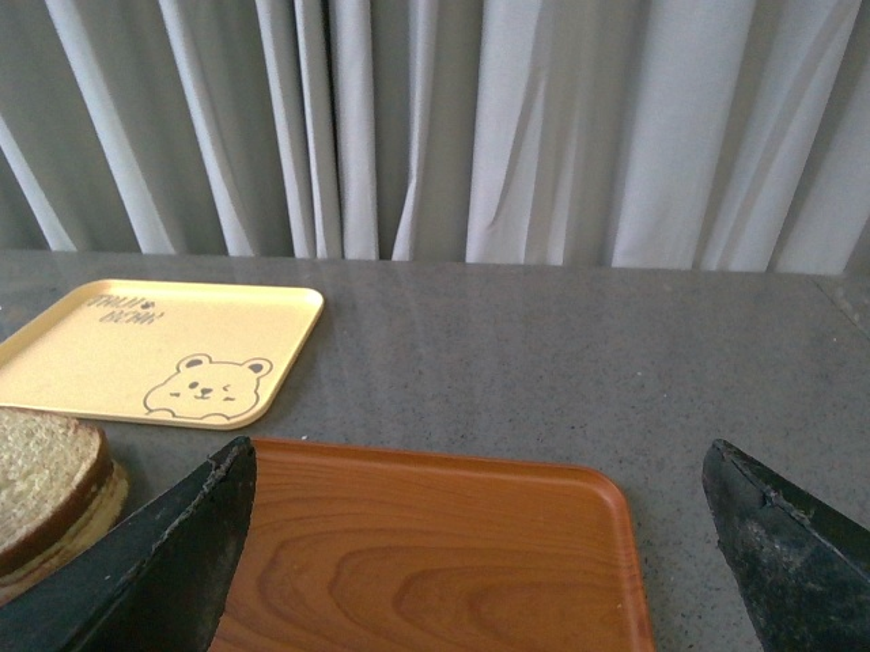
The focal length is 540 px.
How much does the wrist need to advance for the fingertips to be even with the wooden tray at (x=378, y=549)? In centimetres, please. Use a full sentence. For the fingertips to be even with the wooden tray at (x=378, y=549), the arm must advance 15.9 cm.
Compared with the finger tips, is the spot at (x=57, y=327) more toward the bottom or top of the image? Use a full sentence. The spot at (x=57, y=327) is nearer the top of the image than the finger tips.
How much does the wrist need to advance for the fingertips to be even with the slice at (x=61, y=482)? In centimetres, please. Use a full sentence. For the fingertips to be even with the slice at (x=61, y=482), the arm must advance 15.5 cm.
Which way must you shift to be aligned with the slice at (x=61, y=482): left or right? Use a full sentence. For alignment with the slice at (x=61, y=482), the direction of travel is left.
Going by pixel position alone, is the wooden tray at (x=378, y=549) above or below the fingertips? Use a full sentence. In the image, the wooden tray at (x=378, y=549) is below the fingertips.
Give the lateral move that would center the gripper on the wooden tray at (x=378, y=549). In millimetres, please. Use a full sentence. The left/right displacement of the wooden tray at (x=378, y=549) relative to the tool tip is 46 mm to the left.
